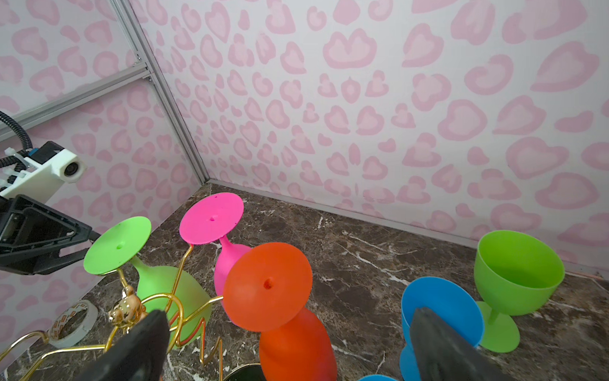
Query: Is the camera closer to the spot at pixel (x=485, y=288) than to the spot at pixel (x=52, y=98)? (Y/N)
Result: Y
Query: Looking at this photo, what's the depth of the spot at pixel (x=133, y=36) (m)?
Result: 0.658
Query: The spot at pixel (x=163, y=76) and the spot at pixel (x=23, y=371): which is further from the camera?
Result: spot at pixel (x=163, y=76)
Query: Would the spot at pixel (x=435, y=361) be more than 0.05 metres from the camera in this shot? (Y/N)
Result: Y
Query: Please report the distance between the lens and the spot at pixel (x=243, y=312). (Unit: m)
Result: 0.197
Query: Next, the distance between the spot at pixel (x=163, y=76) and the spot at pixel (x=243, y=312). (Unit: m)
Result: 0.785
